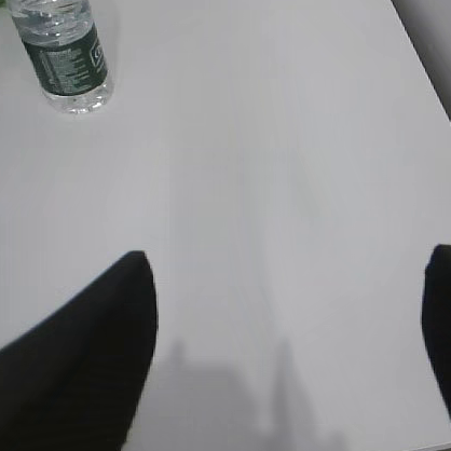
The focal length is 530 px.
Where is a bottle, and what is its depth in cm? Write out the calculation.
Position in the image: (49, 4)
Endpoints: (21, 37), (90, 8)
Span in the image = √((90 − 21)² + (37 − 8)²) = 75 px
Real span ≈ 5.5 cm
Distance from the camera = focal length × real span / span in the image = 530 × 5.5 / 75 = 38.9 cm
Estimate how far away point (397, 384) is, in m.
0.341
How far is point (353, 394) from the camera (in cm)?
33.6
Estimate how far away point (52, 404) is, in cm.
7.2
